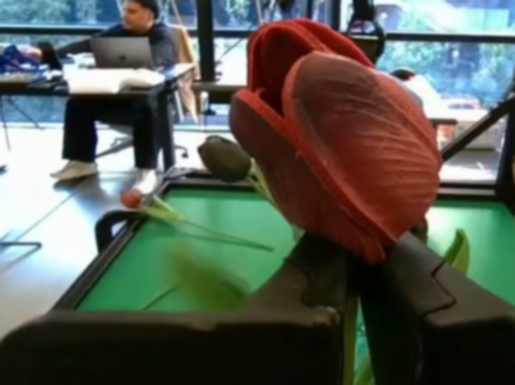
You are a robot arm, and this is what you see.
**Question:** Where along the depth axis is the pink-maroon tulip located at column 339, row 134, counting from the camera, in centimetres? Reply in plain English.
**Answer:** The camera is separated from the pink-maroon tulip located at column 339, row 134 by 8.5 cm.

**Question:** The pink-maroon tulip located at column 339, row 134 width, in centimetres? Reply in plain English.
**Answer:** The pink-maroon tulip located at column 339, row 134 has a width of 3.6 cm.

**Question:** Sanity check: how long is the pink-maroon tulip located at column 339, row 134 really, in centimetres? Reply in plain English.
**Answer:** The physical length of the pink-maroon tulip located at column 339, row 134 comes to roughly 5.0 cm.

